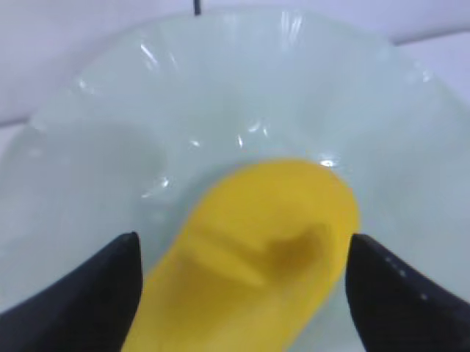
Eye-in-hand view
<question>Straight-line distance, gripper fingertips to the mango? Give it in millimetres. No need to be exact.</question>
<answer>17 mm</answer>
